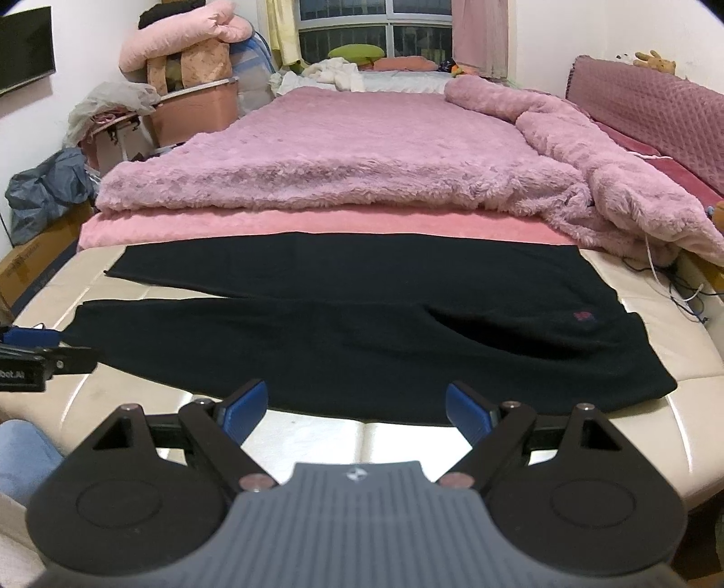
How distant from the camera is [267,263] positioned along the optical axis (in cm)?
52.3

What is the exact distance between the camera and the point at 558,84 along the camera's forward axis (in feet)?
5.875

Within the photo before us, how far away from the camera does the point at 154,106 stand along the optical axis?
4.635ft

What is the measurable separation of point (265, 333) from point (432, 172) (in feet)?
1.465

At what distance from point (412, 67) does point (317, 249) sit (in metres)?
2.392

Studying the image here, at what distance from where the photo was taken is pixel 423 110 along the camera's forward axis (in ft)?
4.443

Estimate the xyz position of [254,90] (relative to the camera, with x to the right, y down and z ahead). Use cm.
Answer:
(-72.4, -152.5, 197.2)

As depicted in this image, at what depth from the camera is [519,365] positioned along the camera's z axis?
0.345m

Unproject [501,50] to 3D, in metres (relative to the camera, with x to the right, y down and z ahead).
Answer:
(0.997, -1.769, 1.689)

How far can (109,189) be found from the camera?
0.686 meters

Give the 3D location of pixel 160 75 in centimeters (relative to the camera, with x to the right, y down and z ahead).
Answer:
(-121.9, -142.9, 146.7)

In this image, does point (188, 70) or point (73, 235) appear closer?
point (73, 235)

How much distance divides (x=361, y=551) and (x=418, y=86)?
246.1cm

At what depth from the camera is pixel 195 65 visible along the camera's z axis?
1.470 meters

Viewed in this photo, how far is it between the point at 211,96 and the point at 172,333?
188.8cm

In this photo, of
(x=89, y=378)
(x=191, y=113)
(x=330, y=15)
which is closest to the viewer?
(x=89, y=378)

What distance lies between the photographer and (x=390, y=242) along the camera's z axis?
0.550 m

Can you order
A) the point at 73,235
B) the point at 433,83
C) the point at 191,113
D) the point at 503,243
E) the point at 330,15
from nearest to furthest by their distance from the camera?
the point at 503,243
the point at 73,235
the point at 191,113
the point at 433,83
the point at 330,15

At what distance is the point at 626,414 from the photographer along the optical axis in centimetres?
29.1

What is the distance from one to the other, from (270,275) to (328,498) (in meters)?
0.470

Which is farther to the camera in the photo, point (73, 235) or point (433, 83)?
point (433, 83)

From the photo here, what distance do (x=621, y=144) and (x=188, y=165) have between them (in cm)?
179.5

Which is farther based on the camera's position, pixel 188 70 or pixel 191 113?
pixel 191 113
